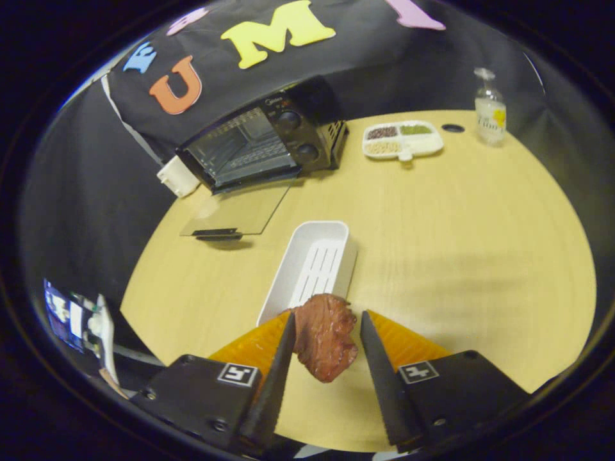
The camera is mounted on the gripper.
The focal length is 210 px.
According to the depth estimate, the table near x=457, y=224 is 0.205 m from the camera.
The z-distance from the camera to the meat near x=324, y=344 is 0.117 m.
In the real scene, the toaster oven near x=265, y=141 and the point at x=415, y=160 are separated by 0.437 m, point to point.
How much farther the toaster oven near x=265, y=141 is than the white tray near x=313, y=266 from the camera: 0.313 m.
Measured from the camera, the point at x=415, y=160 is 0.318 m away.
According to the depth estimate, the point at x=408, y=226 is 0.237 m from the camera.
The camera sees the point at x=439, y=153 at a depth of 0.306 m.
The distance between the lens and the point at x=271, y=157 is 0.452 m.
